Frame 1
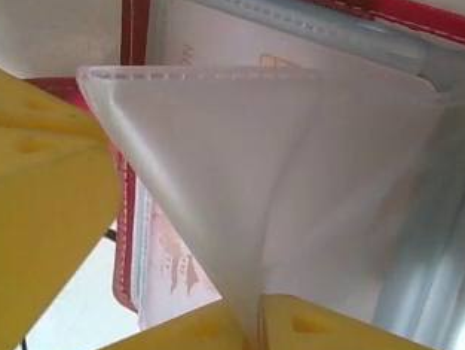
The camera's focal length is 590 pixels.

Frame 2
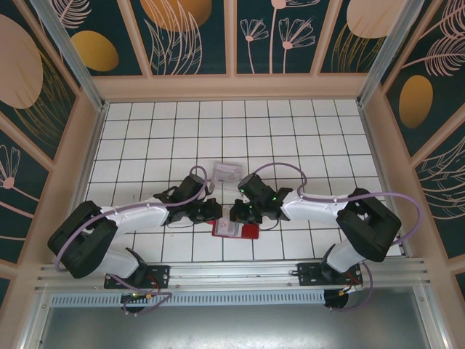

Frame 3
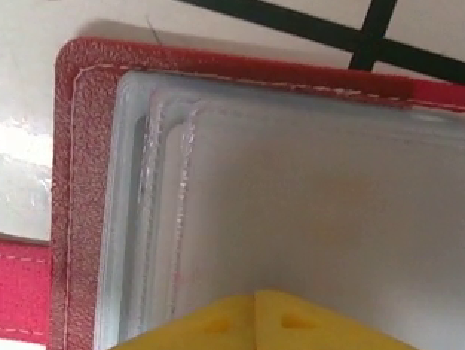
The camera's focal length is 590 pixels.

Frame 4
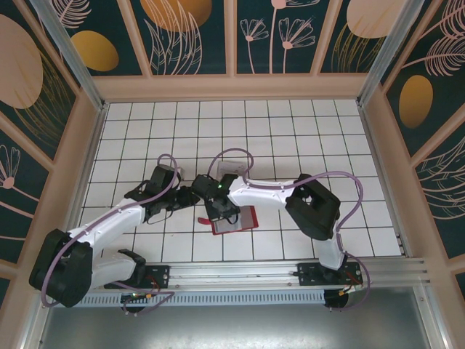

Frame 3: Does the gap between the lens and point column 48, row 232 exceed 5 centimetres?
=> Yes
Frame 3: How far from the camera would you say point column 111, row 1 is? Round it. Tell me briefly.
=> Point column 111, row 1 is at a depth of 9 centimetres.
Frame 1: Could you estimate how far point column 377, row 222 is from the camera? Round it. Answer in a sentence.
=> From where the picture was taken, point column 377, row 222 is about 10 centimetres away.
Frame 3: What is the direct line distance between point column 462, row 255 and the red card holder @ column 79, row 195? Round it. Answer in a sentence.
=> The real-world distance between point column 462, row 255 and the red card holder @ column 79, row 195 is approximately 7 centimetres.
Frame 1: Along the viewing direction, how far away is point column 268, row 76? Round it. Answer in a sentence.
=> The z-distance from the camera to point column 268, row 76 is 9 centimetres.
